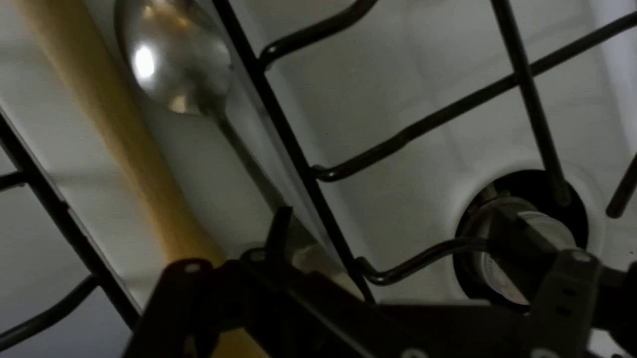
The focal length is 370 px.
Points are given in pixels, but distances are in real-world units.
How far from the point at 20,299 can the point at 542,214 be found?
31.4cm

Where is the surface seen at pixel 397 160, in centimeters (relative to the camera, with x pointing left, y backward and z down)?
(-4.7, -22.6, -1.3)

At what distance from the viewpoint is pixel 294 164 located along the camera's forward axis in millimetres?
191

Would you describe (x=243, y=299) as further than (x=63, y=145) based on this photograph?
No

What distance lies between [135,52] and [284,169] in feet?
0.279

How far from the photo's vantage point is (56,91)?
0.160m

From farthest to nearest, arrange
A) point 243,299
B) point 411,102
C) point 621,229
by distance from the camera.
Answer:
point 621,229 → point 411,102 → point 243,299

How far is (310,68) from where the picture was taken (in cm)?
20.4

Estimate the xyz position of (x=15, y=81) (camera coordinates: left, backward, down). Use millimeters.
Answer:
(131, -157, -42)

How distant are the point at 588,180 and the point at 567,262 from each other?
0.177m

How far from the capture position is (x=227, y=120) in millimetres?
177

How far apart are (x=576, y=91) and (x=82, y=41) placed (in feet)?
0.916

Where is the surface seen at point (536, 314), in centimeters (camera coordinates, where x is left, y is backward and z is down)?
(-4.8, -8.2, 3.0)

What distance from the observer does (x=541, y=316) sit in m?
0.081

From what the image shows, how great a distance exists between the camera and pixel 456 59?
0.222 metres

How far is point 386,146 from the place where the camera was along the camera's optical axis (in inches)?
6.75

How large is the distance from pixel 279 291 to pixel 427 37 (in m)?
0.182

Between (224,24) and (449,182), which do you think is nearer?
(224,24)

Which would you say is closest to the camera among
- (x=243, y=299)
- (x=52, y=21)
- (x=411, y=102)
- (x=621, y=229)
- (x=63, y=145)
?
(x=243, y=299)

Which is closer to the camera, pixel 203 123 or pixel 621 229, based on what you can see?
pixel 203 123

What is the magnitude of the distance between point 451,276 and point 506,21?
0.154 m

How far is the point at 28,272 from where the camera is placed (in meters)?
0.195

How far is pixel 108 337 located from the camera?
206 mm
